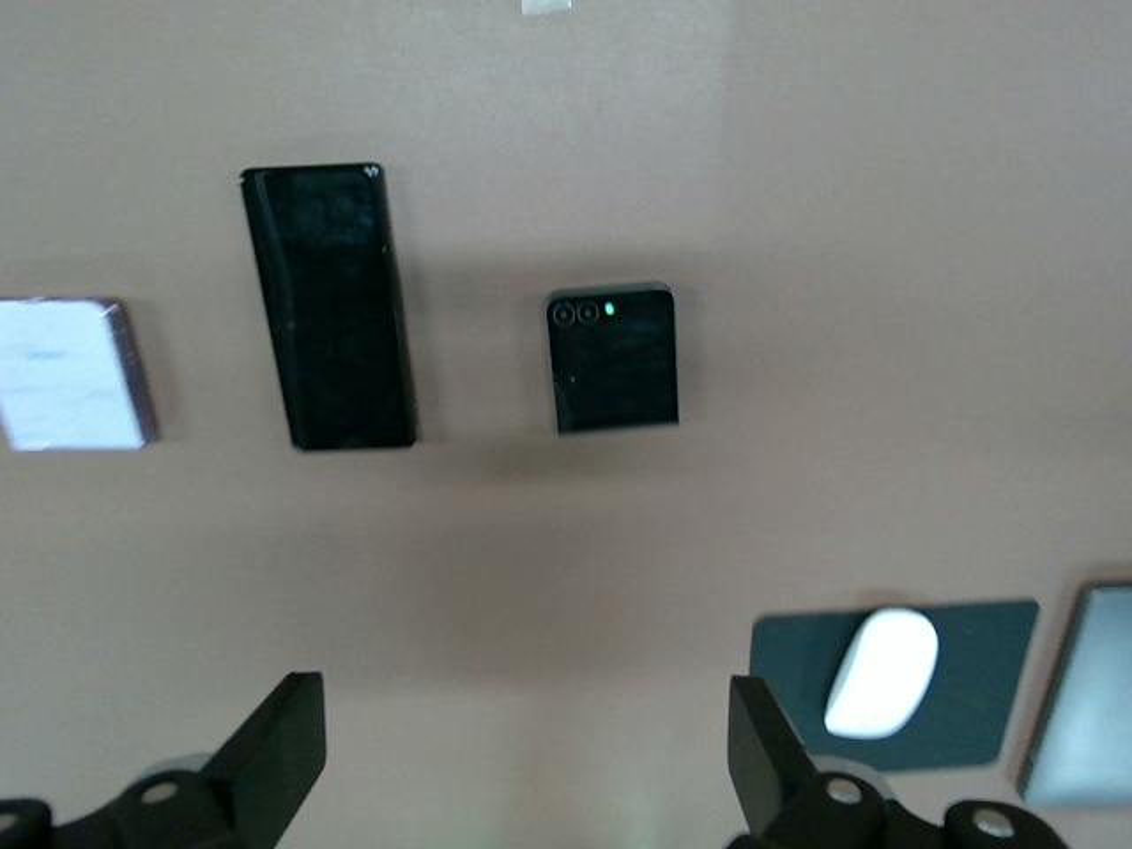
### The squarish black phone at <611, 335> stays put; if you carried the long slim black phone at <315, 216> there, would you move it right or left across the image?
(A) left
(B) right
B

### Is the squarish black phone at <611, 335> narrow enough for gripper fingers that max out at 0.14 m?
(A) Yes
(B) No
A

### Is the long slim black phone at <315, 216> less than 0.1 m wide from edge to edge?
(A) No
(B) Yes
B

